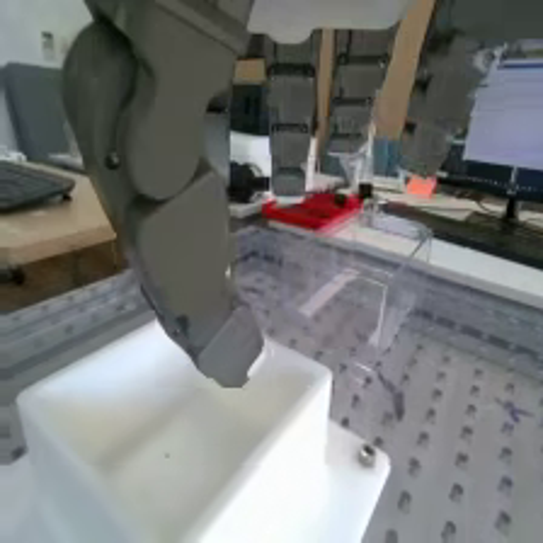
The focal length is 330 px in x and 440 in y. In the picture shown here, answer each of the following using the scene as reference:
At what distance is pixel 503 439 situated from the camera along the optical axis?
0.23 m

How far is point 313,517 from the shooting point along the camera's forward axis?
17.1 cm

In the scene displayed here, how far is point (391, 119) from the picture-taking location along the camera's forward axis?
2679 mm

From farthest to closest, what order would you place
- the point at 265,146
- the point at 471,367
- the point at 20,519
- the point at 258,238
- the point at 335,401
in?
the point at 265,146 > the point at 258,238 > the point at 471,367 > the point at 335,401 > the point at 20,519

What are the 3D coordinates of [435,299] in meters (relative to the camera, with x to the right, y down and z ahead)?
(0.197, 0.027, 0.407)

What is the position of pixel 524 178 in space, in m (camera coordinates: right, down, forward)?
(0.675, -0.188, 0.890)

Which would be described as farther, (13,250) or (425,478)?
(13,250)

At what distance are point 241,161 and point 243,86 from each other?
219 millimetres

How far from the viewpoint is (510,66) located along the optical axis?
901 millimetres

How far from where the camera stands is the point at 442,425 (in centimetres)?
24.1

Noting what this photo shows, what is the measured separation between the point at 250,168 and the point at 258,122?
207 mm

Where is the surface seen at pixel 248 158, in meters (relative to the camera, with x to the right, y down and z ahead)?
(-0.094, -0.297, 1.174)

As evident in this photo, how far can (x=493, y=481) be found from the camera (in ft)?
0.68

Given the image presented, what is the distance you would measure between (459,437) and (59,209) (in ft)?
3.02

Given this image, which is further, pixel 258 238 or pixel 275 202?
pixel 275 202

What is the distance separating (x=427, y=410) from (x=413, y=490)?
6.7cm

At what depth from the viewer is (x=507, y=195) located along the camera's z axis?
91.7 centimetres

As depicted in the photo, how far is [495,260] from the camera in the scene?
755 mm

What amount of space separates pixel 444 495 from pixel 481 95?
1021 mm

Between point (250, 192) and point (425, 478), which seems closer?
point (425, 478)

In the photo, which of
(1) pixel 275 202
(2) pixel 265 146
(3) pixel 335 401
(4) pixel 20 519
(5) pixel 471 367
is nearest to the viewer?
(4) pixel 20 519

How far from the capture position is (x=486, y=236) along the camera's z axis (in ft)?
2.78

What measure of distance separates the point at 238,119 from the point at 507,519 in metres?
1.25
